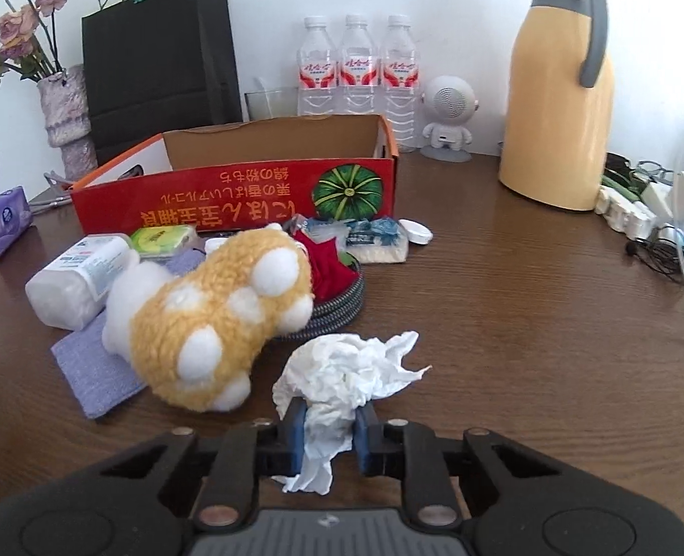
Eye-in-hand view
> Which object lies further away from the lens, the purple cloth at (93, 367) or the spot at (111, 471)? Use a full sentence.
Seen from the camera, of the purple cloth at (93, 367) and the spot at (111, 471) the further one is the purple cloth at (93, 367).
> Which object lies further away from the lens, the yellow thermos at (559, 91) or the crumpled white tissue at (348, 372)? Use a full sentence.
Seen from the camera, of the yellow thermos at (559, 91) and the crumpled white tissue at (348, 372) the further one is the yellow thermos.
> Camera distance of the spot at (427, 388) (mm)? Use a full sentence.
The spot at (427, 388) appears at a camera distance of 188 mm.
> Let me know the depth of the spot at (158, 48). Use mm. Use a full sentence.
Relative to the camera, the spot at (158, 48) sits at a depth of 440 mm.
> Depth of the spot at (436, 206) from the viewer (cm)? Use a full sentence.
The spot at (436, 206) sits 38.4 cm from the camera.
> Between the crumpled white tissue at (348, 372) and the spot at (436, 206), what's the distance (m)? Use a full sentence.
The vector from the crumpled white tissue at (348, 372) to the spot at (436, 206) has a length of 0.292 m.
